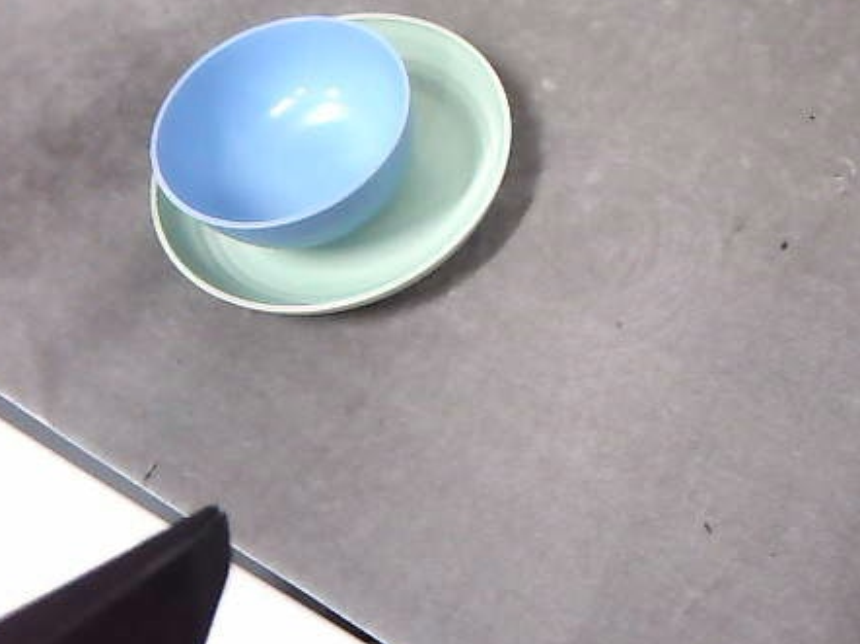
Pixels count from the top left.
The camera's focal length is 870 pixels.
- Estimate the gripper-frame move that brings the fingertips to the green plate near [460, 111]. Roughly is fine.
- 5 centimeters left, 0 centimeters up and 40 centimeters forward.
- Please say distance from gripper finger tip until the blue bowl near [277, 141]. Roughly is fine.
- 42 centimeters.
